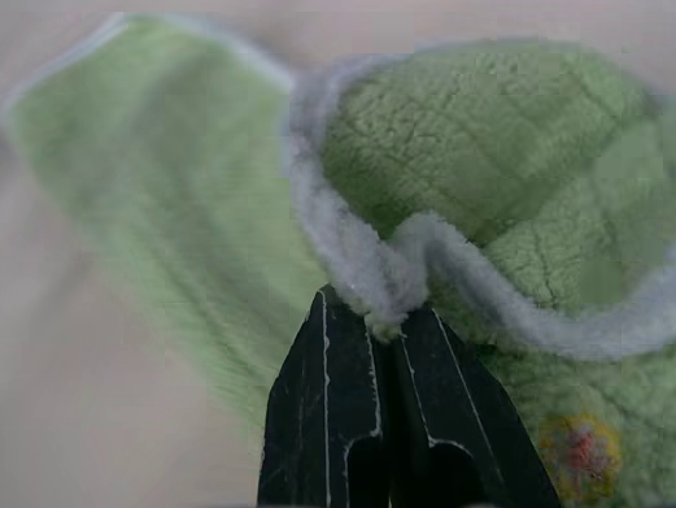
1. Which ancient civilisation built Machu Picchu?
The Inca
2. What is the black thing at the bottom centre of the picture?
Your gripper
3. How much larger is the depth of the surface at (520, 52) than that of the surface at (602, 502)?
40 mm
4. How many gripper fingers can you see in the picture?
Two
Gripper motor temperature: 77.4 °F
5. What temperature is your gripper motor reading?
77.4 °F
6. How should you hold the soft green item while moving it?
Keep a firm pinch on its edge and lift slowly so it doesn't slip or snag.
